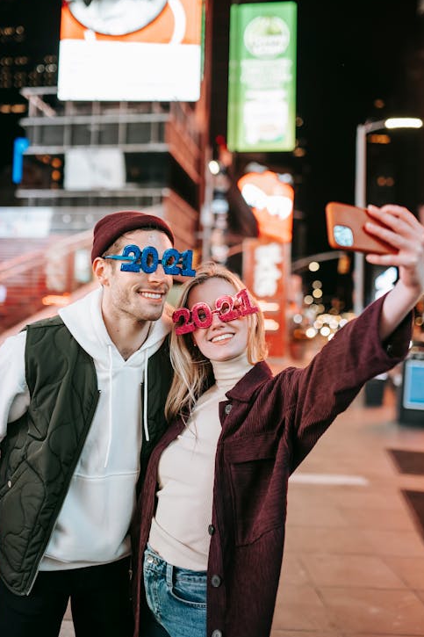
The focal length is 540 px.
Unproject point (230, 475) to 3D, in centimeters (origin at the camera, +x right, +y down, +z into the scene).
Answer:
(7, 56, 192)

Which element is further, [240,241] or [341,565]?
[240,241]

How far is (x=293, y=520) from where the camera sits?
5.37 meters

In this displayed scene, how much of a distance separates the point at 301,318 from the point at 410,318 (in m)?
57.5

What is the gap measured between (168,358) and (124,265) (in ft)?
1.74

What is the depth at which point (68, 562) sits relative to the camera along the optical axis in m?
2.17

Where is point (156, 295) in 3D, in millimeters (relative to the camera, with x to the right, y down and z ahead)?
(-227, -94, 2221)

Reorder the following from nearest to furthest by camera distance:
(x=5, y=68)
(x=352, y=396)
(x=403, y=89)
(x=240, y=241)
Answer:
(x=352, y=396), (x=5, y=68), (x=240, y=241), (x=403, y=89)

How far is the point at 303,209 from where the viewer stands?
2963 inches

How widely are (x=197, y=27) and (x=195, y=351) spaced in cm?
249

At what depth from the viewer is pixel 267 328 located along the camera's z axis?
22.1 metres

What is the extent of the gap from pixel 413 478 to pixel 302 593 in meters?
3.68

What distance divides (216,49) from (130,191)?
64.1 feet

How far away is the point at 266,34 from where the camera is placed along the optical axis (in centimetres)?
1055

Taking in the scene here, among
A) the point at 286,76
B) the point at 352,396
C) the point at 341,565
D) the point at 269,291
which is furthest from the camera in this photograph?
the point at 269,291

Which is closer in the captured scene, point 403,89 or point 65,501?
point 65,501

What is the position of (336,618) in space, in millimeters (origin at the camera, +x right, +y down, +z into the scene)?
(834, 2010, 3619)

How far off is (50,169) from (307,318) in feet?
127

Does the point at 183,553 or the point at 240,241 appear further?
the point at 240,241

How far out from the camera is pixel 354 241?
4.74 feet

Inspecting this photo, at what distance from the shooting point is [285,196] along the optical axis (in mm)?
22611

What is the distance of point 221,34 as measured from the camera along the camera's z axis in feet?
18.9

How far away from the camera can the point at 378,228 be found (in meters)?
1.46
